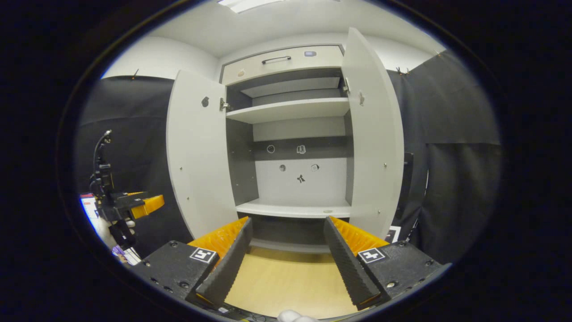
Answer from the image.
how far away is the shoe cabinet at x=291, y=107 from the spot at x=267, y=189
607 millimetres
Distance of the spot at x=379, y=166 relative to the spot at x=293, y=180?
645 millimetres
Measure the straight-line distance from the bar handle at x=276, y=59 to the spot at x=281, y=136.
483 millimetres
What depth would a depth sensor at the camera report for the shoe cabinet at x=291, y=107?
491 millimetres
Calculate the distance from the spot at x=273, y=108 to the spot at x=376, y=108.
373 millimetres
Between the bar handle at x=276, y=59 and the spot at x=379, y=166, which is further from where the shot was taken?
the bar handle at x=276, y=59
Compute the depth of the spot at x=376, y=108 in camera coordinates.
209 millimetres
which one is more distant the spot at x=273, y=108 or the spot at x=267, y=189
the spot at x=267, y=189
